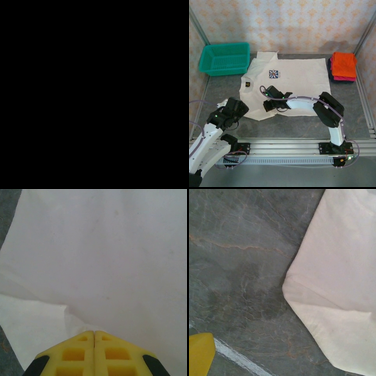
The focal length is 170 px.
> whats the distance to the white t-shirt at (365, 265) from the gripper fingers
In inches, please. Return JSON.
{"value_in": 6.8}
